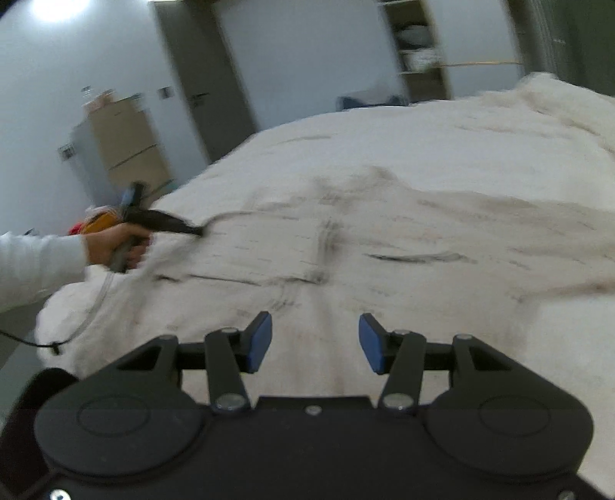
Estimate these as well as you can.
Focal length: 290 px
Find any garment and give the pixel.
(346,246)
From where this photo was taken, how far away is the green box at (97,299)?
green box not visible
